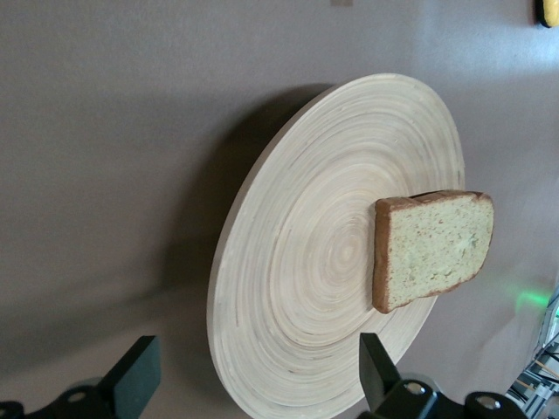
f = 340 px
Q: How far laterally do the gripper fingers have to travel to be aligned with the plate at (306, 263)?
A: Right: 0.029 metres.
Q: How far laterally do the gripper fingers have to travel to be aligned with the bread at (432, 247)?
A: Right: 0.158 metres.
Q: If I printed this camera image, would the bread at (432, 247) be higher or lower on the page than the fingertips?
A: Higher.
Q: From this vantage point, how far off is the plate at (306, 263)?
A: 0.275 metres.
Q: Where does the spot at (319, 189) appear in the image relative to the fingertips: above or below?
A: Above.
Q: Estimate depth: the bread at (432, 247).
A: 0.332 metres.
